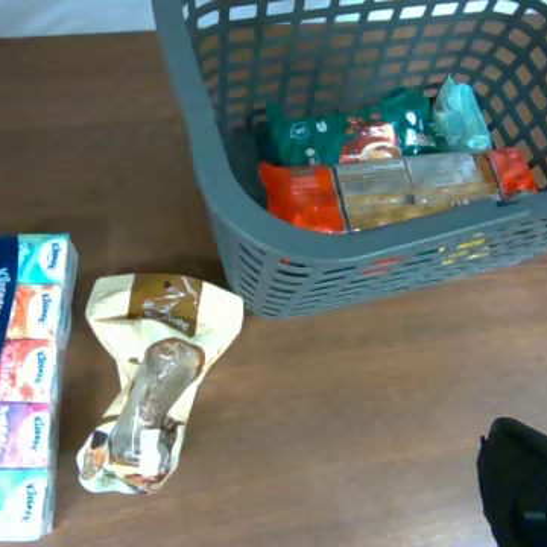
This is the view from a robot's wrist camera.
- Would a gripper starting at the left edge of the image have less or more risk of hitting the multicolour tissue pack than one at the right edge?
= more
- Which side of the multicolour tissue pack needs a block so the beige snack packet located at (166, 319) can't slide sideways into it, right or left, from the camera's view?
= right
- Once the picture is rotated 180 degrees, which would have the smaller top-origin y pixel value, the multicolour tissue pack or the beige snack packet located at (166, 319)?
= the multicolour tissue pack
